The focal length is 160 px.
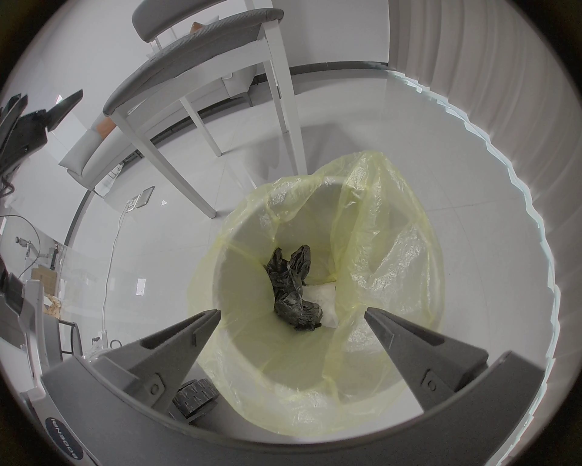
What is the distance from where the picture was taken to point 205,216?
527 mm

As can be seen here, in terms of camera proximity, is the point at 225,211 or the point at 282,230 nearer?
the point at 282,230

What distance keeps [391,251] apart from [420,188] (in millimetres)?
442

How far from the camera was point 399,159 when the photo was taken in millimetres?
466

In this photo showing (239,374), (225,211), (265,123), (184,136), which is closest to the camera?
(239,374)

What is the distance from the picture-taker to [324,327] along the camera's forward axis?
244 millimetres

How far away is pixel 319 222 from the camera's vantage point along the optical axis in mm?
210

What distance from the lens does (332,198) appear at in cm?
18.3

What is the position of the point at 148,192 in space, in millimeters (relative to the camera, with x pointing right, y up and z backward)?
(-838, 239, -724)

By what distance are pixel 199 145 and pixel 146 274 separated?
78.2 cm

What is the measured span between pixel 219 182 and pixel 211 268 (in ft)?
1.788

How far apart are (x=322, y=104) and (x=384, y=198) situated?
0.928m

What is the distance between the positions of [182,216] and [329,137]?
680 mm

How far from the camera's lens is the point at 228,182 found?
0.580 metres

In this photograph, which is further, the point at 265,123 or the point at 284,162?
the point at 265,123

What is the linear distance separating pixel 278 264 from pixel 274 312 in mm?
76

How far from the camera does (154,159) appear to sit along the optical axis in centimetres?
28.0

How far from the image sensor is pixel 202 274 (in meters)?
0.161

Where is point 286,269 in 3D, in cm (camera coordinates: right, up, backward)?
(-0.6, -5.7, -24.1)

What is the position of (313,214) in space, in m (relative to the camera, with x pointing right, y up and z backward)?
(0.029, 0.024, -0.198)

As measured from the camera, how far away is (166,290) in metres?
0.430

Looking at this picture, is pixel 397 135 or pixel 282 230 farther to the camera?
pixel 397 135

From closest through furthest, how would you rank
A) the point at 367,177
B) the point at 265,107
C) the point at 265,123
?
the point at 367,177 → the point at 265,123 → the point at 265,107
